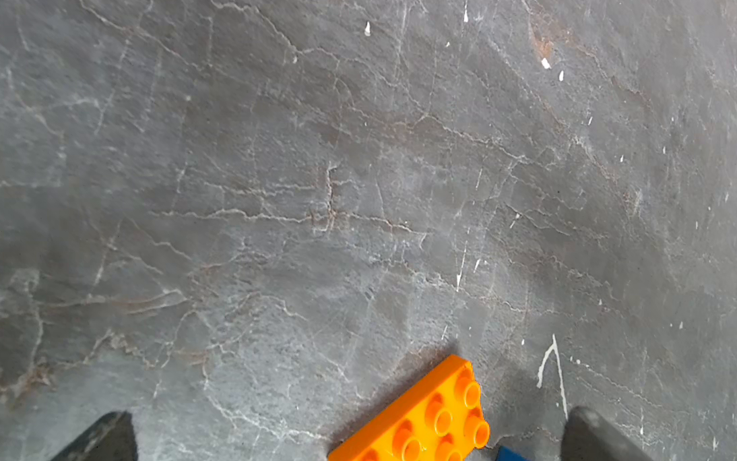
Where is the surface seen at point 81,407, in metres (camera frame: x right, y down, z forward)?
(-0.070, 0.040, 0.111)

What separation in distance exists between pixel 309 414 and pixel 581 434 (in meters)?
0.084

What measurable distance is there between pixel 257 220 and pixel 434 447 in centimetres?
10.3

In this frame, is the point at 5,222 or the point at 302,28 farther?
the point at 302,28

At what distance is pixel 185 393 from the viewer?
0.412 feet

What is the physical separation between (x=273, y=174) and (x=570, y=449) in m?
0.099

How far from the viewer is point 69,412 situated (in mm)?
109

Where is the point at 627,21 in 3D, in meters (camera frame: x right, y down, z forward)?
(0.154, -0.118, 0.268)

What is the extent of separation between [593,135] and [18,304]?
258mm

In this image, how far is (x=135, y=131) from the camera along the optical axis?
112 mm

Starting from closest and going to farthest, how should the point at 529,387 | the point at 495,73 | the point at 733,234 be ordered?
the point at 495,73 < the point at 529,387 < the point at 733,234

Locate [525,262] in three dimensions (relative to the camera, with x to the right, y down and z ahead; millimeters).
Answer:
(73, 13, 217)

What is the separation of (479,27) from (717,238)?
0.296m

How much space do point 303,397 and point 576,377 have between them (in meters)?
0.163

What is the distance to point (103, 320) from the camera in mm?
112

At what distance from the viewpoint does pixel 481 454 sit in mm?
205

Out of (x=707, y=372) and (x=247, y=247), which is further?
(x=707, y=372)

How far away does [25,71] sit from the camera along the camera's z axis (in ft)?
0.320

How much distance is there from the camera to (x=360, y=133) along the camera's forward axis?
15.6 cm

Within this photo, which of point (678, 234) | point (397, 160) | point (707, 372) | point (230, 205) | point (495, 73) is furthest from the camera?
point (707, 372)

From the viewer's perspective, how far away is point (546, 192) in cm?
22.5

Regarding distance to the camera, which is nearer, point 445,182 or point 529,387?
point 445,182

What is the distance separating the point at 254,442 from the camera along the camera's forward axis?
0.139m
